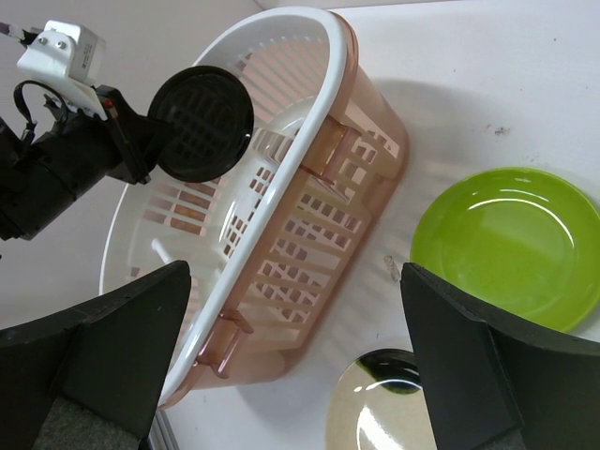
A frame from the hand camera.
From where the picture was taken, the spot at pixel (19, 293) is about 0.700 metres away.
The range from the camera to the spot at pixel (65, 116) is 0.328 metres.
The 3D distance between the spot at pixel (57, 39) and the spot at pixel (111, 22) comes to 0.421 metres.
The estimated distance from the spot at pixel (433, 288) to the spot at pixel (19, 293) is 0.846 metres.
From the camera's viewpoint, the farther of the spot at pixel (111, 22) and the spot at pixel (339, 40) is the spot at pixel (111, 22).
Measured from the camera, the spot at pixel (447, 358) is 0.098 metres away.
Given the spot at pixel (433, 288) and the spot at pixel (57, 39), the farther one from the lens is the spot at pixel (57, 39).
